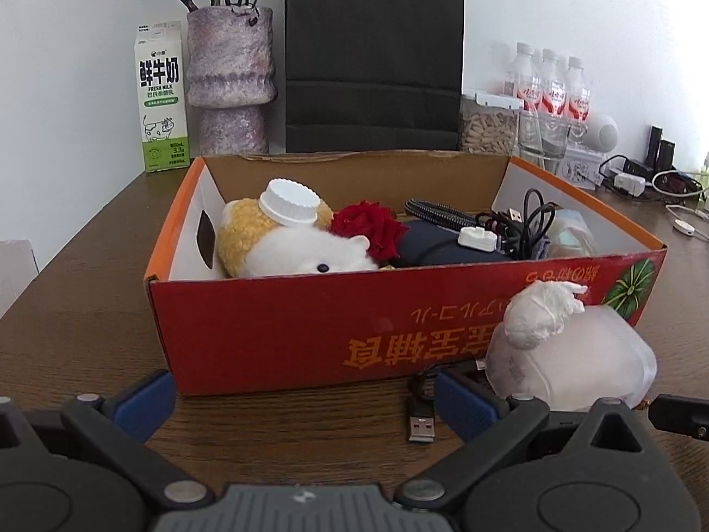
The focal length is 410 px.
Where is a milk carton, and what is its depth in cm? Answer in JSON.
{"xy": [161, 99], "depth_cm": 53.8}
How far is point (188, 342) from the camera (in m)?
0.179
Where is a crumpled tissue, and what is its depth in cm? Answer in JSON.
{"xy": [543, 314], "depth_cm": 16.2}
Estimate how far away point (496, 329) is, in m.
0.198
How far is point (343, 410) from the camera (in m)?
0.195
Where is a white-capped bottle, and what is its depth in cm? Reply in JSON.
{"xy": [290, 203], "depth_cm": 25.5}
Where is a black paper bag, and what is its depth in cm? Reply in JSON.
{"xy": [374, 56], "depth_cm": 50.4}
